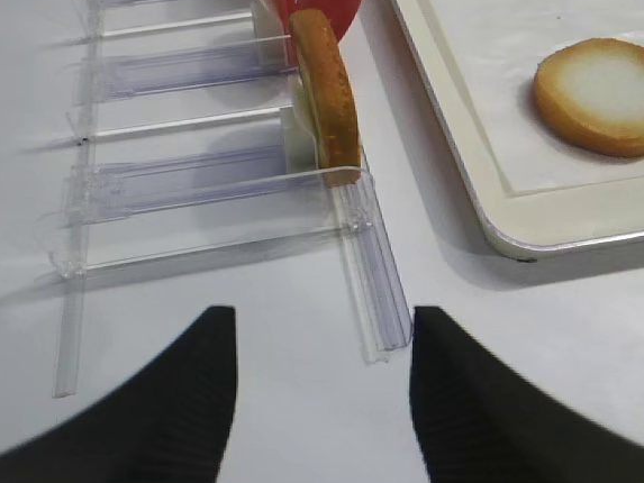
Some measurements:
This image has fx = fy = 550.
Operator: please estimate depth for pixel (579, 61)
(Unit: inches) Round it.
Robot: 15
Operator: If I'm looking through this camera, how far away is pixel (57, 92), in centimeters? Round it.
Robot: 40
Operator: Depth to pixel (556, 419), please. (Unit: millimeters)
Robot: 75
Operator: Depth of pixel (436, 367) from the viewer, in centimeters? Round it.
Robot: 10
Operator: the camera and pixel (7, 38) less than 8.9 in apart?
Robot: No.
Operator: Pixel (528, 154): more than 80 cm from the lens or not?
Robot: No.
